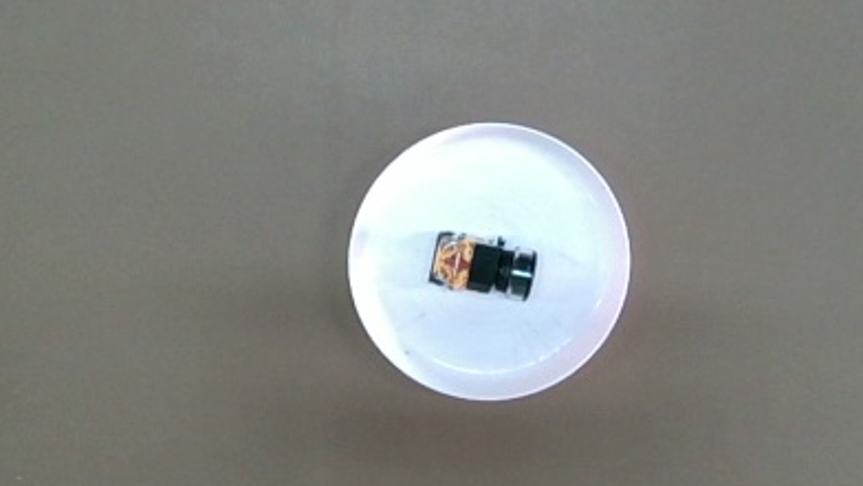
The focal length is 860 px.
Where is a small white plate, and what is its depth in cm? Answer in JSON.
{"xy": [483, 363], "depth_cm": 58.3}
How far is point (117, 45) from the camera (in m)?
0.559
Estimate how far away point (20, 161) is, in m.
0.573
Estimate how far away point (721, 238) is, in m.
0.570
